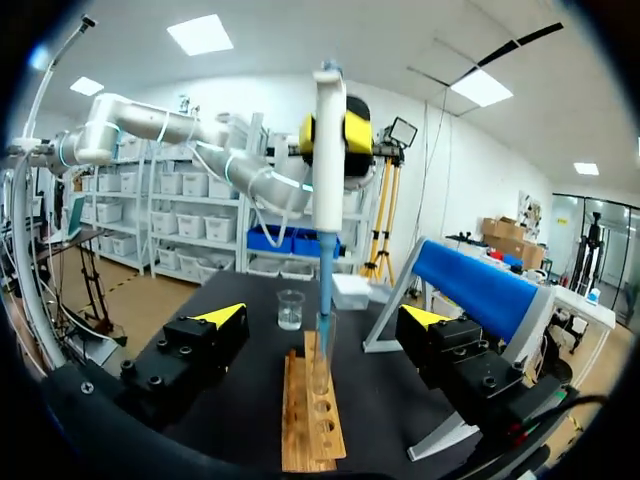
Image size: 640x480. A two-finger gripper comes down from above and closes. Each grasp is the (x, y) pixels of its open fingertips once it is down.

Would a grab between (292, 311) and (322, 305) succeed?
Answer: No

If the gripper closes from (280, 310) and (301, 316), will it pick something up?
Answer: No

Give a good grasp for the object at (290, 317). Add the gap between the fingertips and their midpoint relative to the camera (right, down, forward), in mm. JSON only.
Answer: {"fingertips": [[271, 310], [307, 314]], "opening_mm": 85, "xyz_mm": [-80, 183, 465]}

